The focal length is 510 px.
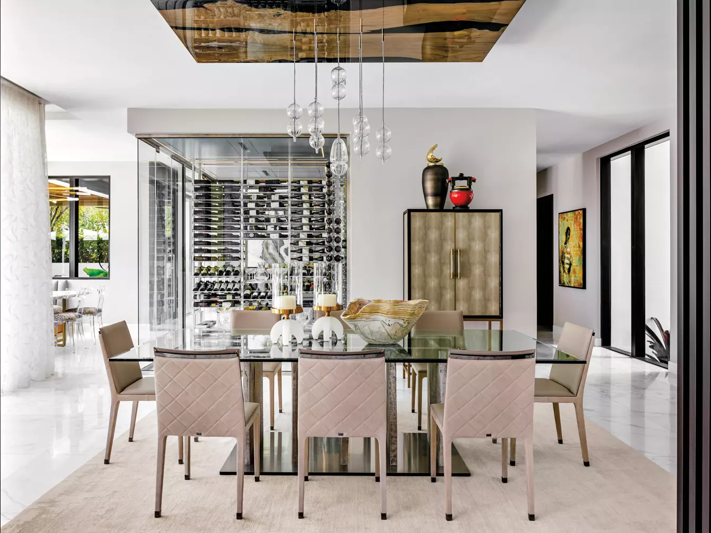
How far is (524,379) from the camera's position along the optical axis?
2356 millimetres

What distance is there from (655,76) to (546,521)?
3826mm

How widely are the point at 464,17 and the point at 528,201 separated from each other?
2691 millimetres

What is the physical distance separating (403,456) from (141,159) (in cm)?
412

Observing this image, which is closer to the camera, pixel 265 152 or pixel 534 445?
pixel 534 445

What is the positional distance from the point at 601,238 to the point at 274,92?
15.6ft

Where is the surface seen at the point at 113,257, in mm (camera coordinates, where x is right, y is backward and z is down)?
(-4178, -8607, -156)

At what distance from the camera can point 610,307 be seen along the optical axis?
22.5 feet

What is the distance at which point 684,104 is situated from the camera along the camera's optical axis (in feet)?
4.29

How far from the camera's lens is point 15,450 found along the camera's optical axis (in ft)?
10.4

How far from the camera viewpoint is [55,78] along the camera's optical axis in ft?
14.0

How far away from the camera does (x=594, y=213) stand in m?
7.04

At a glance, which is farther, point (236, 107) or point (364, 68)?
point (236, 107)

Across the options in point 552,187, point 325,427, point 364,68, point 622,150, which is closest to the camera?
point 325,427

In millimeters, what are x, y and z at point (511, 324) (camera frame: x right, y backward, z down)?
(1667, -5477, 622)

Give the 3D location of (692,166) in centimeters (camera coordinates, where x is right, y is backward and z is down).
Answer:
(83, -128, -25)

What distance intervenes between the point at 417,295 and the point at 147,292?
2.92 m

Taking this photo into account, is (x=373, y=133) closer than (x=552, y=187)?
Yes

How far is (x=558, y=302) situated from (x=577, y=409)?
5717 millimetres

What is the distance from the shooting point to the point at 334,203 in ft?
18.5

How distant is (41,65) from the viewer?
3976mm

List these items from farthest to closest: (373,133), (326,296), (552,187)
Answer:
(552,187) → (373,133) → (326,296)

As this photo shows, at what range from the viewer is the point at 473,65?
4.07 m
